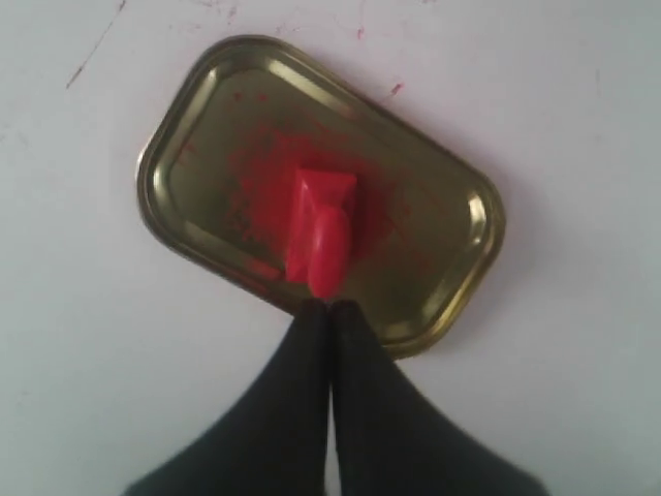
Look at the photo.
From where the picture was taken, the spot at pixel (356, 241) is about 7.9 in away.
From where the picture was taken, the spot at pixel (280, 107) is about 7.5 in away.
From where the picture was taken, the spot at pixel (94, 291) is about 7.8 in away.
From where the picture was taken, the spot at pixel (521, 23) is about 7.8 in away.
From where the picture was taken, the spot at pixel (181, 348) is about 8.0 in away.
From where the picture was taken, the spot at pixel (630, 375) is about 8.9 in away.
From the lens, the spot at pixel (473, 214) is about 8.0 in away.
